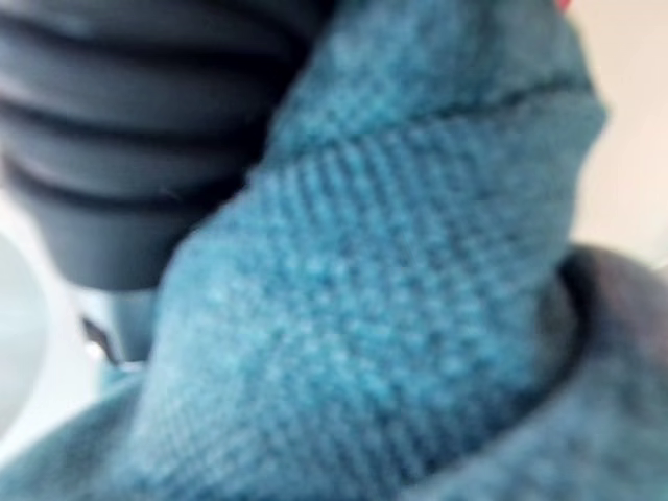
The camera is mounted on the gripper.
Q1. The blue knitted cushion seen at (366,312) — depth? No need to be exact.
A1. About 0.04 m

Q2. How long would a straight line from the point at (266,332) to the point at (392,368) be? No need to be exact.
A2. About 0.02 m

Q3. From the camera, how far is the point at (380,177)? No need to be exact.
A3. About 0.04 m

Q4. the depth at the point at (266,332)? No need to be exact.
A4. About 0.05 m

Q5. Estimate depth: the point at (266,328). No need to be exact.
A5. About 0.05 m

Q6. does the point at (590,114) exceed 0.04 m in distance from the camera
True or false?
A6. True

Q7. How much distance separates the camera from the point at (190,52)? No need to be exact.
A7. About 0.04 m

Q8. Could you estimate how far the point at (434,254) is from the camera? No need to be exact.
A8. About 0.04 m

